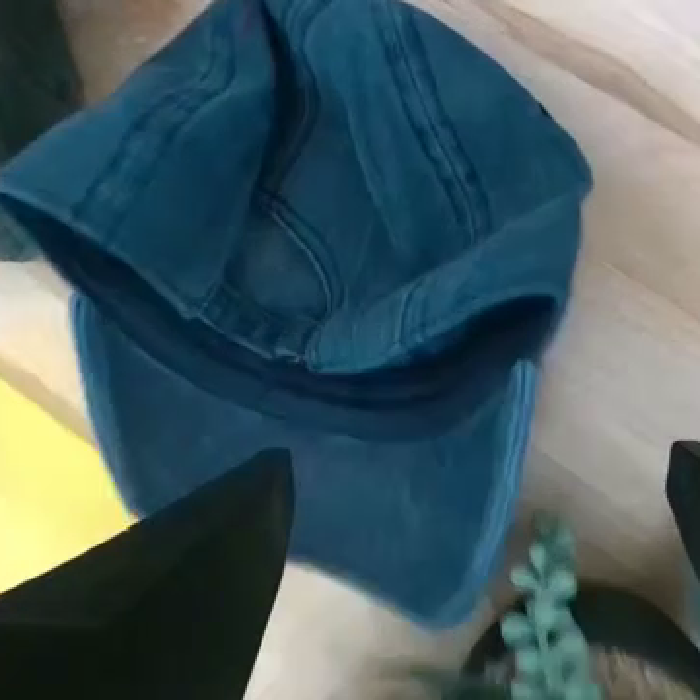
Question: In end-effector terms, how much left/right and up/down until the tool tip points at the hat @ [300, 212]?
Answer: left 53 mm; up 26 mm

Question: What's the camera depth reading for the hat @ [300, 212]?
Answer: 233 mm

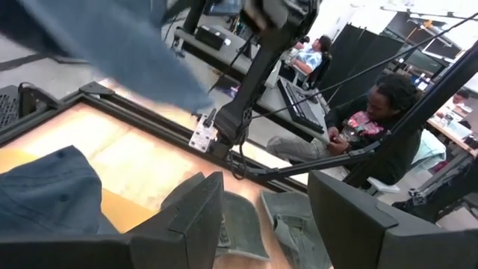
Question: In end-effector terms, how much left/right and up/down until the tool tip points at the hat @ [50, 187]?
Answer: left 234 mm; down 96 mm

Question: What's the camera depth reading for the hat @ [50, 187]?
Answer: 280 mm

